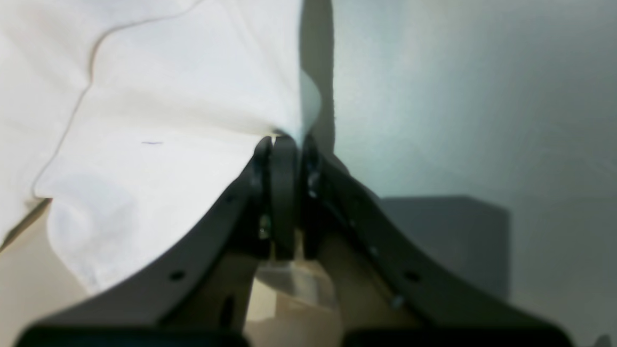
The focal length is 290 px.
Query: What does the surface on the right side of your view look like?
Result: Smooth, plain and greyish-green
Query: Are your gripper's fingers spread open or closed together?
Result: They are closed together, pinching the edge of the white fabric.
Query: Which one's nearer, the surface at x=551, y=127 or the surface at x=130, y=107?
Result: surface at x=551, y=127
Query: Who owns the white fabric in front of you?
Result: I can't tell from the photo who owns it.
